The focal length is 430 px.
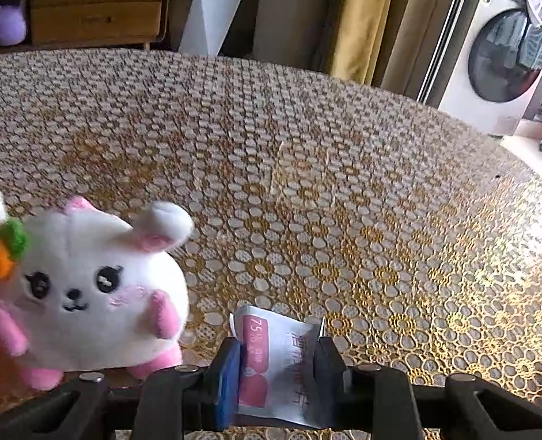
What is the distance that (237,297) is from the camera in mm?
280

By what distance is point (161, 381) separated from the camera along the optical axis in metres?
0.091

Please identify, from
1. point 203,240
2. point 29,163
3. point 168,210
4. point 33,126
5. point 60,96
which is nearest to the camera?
point 168,210

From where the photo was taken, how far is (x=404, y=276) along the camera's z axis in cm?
32.2

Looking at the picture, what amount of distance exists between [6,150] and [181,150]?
17.5 cm

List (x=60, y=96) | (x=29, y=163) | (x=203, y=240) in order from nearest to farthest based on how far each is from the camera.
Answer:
(x=203, y=240)
(x=29, y=163)
(x=60, y=96)

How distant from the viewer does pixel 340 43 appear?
1.440 m

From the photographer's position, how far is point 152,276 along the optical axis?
191 mm

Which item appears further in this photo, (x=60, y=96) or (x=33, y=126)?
(x=60, y=96)

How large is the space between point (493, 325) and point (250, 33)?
1.739 meters

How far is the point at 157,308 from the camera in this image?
187 millimetres

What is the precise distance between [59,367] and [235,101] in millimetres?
374

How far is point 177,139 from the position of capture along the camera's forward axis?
0.408 m

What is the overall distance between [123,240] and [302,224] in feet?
0.604

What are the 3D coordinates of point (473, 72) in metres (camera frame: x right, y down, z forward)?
(0.831, -0.624, 1.576)

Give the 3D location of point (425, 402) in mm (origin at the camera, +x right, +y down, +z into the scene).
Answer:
(36, 43, 90)

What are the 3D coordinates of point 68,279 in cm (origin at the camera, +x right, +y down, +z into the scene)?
(-8.8, 2.5, 17.1)

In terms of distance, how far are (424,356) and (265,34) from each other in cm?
162.5

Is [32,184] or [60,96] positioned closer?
[32,184]

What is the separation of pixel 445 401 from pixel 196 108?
0.426m

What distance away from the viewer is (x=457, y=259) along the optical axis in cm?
34.9

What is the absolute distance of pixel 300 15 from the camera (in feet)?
5.000

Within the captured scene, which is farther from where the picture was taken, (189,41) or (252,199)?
(189,41)
